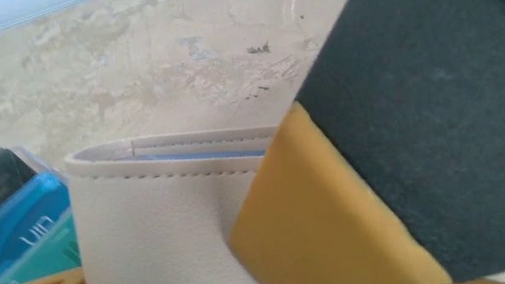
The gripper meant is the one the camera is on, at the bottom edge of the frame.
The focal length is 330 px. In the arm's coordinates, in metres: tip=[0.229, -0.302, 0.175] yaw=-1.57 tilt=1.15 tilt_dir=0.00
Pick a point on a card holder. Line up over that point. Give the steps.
Card holder: pixel (160, 252)
Spot straight below the gripper: (245, 277)
Error right in the picture ≈ -0.017 m
Error up in the picture ≈ -0.005 m, after correcting for the viewing angle (in raw pixels, the point is above the landing spot)
Picture right, in the arm's axes = (cos(yaw), sin(yaw)) = (cos(-1.57), sin(-1.57)) = (0.001, -1.000)
Picture up, in the arm's axes = (-sin(yaw), cos(yaw)) = (1.000, 0.001)
Move = error right × picture right + error up × picture up = -0.017 × (0.001, -1.000) + (-0.005) × (1.000, 0.001) = (-0.005, 0.017) m
New position = tip + move = (0.229, -0.302) + (-0.005, 0.017) = (0.224, -0.285) m
Length of the move = √((-0.005)² + 0.017²) = 0.018 m
Lined up before moving (within 0.02 m)? 0.018 < 0.02, so yes
